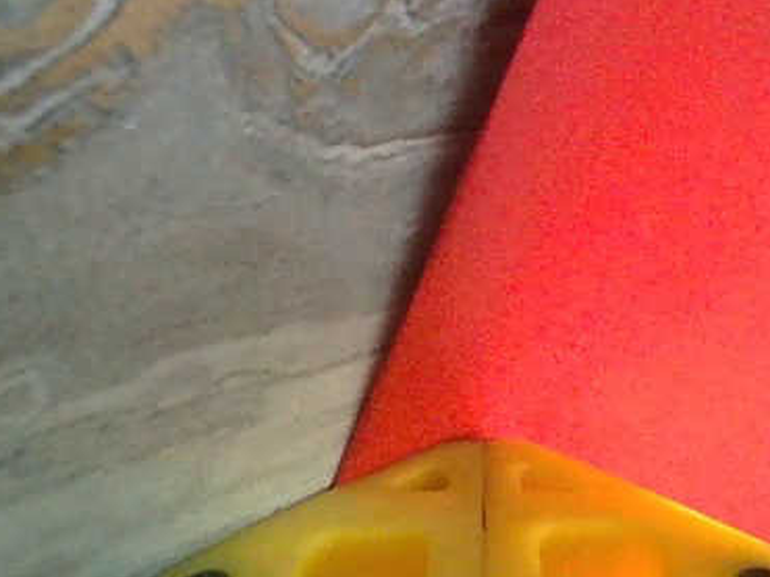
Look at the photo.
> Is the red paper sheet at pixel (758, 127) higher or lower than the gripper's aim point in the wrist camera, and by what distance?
38mm up
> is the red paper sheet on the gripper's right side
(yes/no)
Yes
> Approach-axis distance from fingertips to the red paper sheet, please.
16mm
